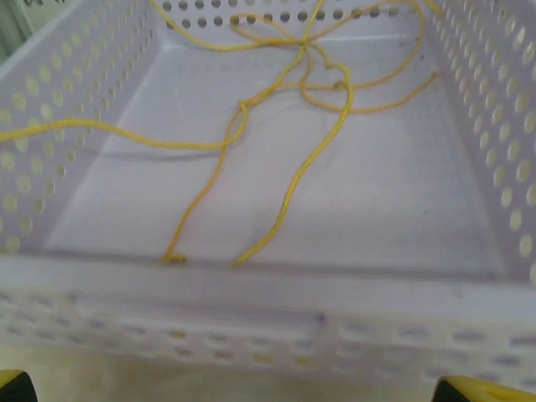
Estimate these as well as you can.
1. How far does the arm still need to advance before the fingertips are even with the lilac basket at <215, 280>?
18mm
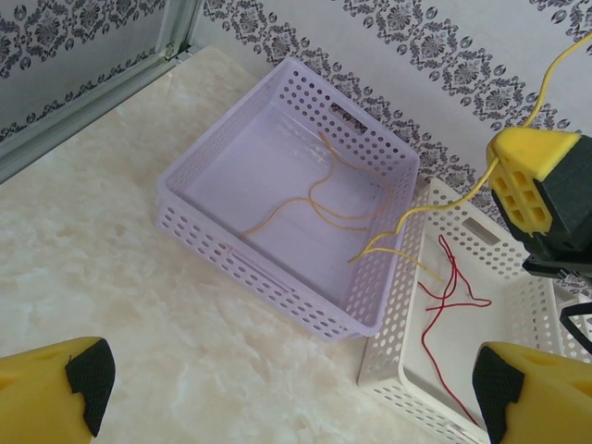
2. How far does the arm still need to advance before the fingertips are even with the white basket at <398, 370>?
181mm
